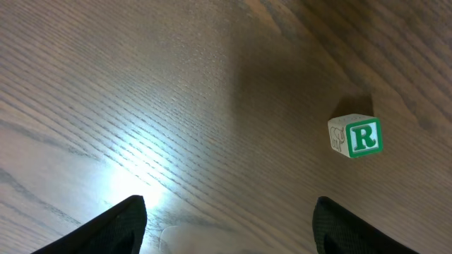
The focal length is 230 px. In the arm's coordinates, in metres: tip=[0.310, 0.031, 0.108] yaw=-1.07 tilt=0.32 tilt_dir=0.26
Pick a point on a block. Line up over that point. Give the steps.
Block: pixel (355, 129)
Going straight down, the gripper lands at: (216, 145)
Offset right in the image ≈ 0.112 m
Offset up in the image ≈ 0.020 m
Image right, in the arm's axes = (cos(yaw), sin(yaw)) = (cos(-1.07), sin(-1.07)) = (0.480, -0.877)
Image up, in the arm's axes = (-sin(yaw), cos(yaw)) = (0.877, 0.480)
Move = offset right × image right + offset up × image up = 0.112 × (0.480, -0.877) + 0.020 × (0.877, 0.480) = (0.071, -0.089) m
New position = tip + move = (0.310, 0.031) + (0.071, -0.089) = (0.381, -0.058) m
Distance to move = √(0.071² + (-0.089)²) = 0.114 m
Lined up to begin with (within 0.02 m)? 0.114 ≥ 0.02, so no
